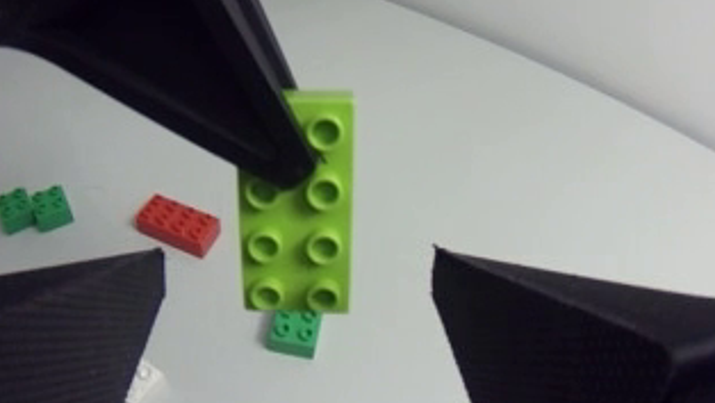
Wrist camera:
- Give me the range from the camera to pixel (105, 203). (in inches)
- Roughly 16.6 in from the viewpoint.
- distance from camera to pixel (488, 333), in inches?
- The camera is 3.7 in from pixel (488, 333).
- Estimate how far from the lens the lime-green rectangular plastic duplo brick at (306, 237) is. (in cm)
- 13.8 cm or so.
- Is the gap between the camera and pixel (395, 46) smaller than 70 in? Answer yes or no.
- Yes
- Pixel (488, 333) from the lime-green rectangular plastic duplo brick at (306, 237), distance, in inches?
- About 2.4 in, straight-line.
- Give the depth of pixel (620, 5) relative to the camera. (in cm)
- Pixel (620, 5) sits about 61.0 cm away.
